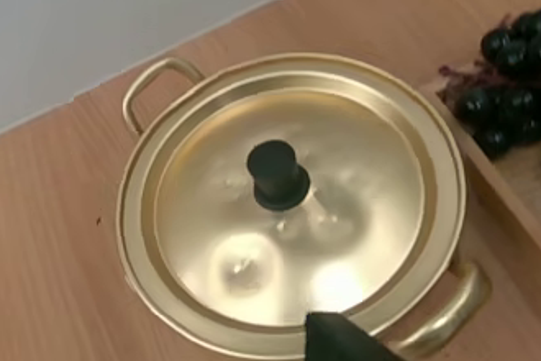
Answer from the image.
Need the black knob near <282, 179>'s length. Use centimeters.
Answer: 3.4 cm
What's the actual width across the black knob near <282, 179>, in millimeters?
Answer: 22 mm
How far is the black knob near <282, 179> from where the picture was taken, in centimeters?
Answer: 29.3 cm
